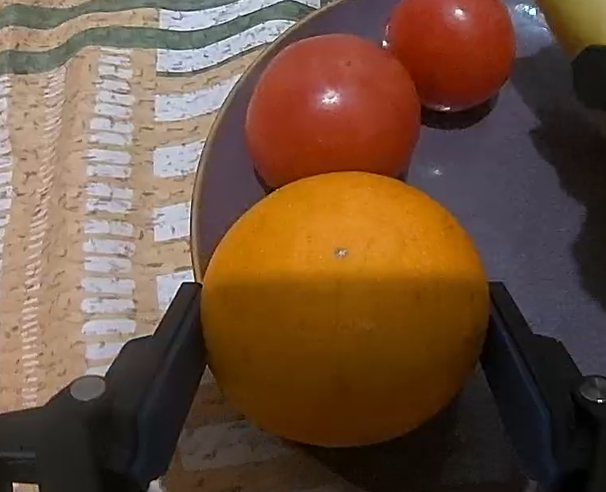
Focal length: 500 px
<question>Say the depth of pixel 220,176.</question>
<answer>~14.8 cm.</answer>
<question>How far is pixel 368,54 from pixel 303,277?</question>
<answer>~6.9 cm.</answer>
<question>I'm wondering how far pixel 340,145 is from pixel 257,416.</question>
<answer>~6.9 cm.</answer>
